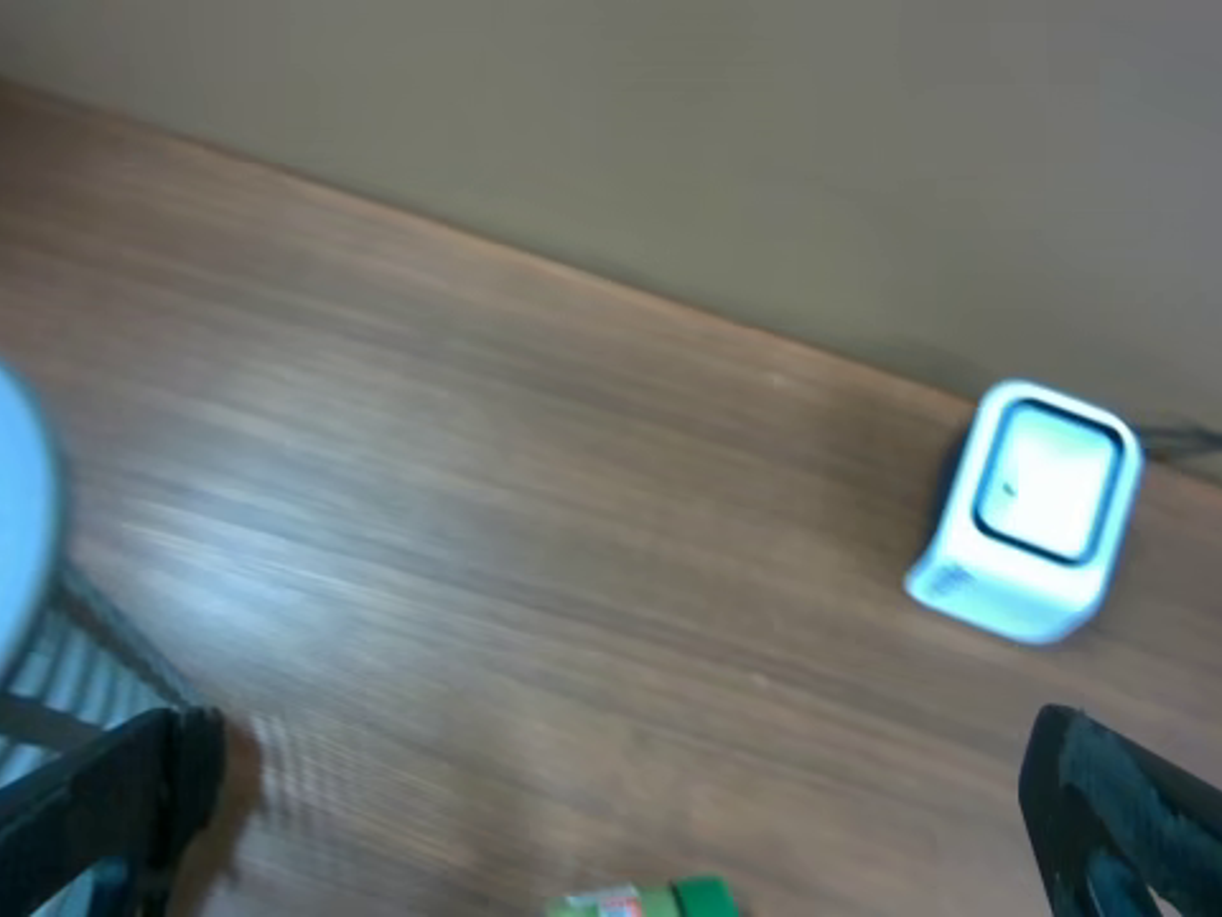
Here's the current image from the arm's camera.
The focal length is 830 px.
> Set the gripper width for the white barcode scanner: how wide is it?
approximately 9.6 centimetres
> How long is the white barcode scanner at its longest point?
approximately 13.8 centimetres
